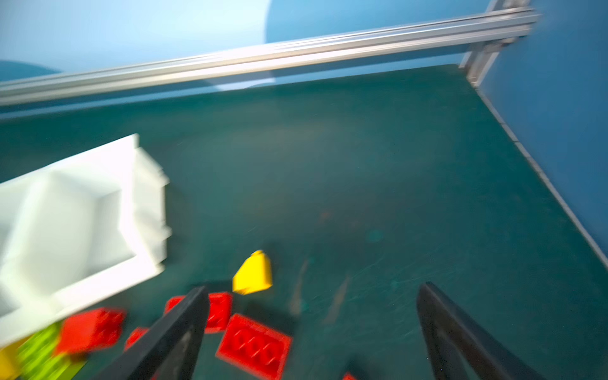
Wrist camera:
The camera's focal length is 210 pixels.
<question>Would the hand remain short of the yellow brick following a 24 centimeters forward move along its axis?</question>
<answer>No.</answer>
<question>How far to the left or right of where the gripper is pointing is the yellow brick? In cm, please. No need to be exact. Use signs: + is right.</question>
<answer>-6</answer>
